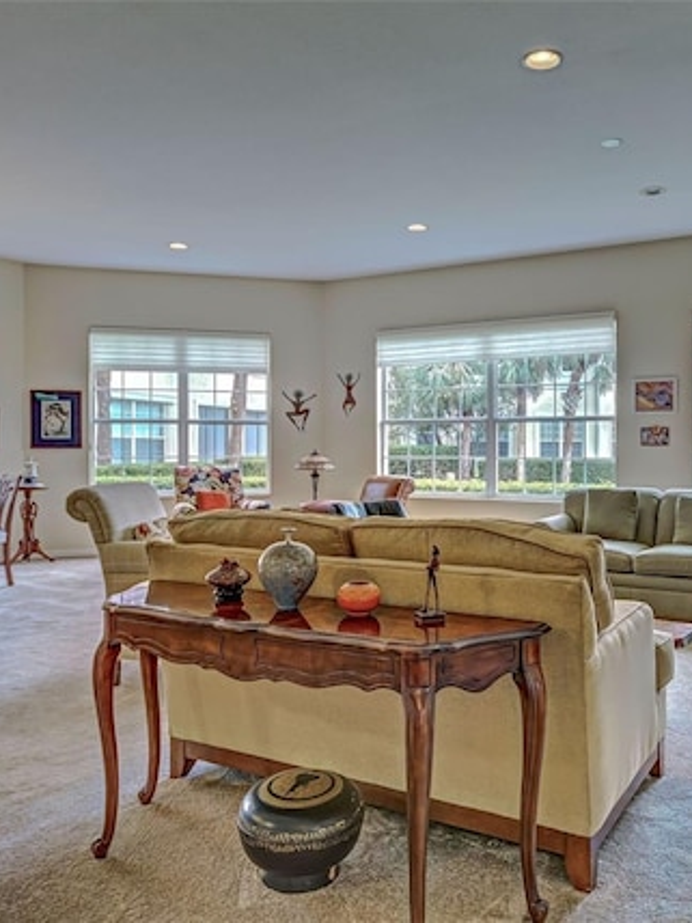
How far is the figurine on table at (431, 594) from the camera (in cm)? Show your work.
Edges: (432, 545), (431, 627)
Real size ≈ 21.1 cm
Apparent size = √((432 − 431)² + (627 − 545)²) = 82 px
Focal length ≈ 750 px
Distance = focal length × real size ÷ apparent size = 750 × 21.1 ÷ 82 = 193.0 cm
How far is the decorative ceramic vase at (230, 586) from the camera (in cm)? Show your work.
Edges: (228, 558), (228, 607)
Real size ≈ 13.5 cm
Apparent size = 607 − 558 = 49 px
Distance = focal length × real size ÷ apparent size = 750 × 13.5 ÷ 49 = 206.6 cm
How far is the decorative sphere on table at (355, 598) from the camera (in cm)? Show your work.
Edges: (335, 597), (381, 597)
Real size ≈ 11.7 cm
Apparent size = 381 − 335 = 46 px
Distance = focal length × real size ÷ apparent size = 750 × 11.7 ÷ 46 = 190.8 cm
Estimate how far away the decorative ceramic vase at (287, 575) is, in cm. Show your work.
Edges: (313, 549), (268, 595)
Real size ≈ 17.1 cm
Apparent size = √((313 − 268)² + (595 − 549)²) = 64 px
Distance = focal length × real size ÷ apparent size = 750 × 17.1 ÷ 64 = 200.4 cm
